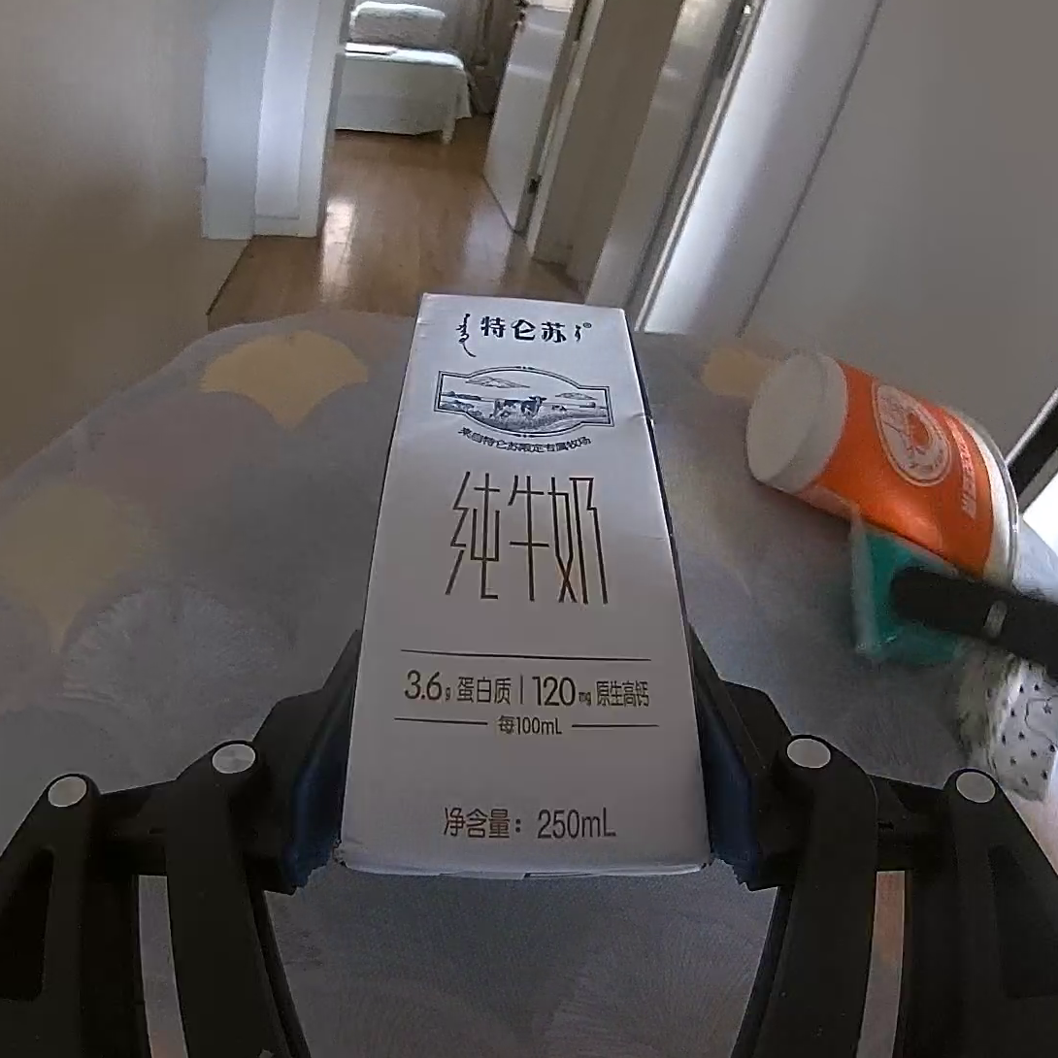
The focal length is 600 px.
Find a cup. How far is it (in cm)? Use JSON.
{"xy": [902, 461], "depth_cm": 18.7}
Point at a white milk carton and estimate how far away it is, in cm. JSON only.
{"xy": [524, 569], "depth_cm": 10.2}
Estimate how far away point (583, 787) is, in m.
0.08
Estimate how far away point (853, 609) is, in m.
0.19
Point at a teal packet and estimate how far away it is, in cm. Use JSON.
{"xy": [877, 596], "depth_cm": 16.7}
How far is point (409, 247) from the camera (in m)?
2.04
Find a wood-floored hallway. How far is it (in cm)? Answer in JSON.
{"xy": [407, 200], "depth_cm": 236.6}
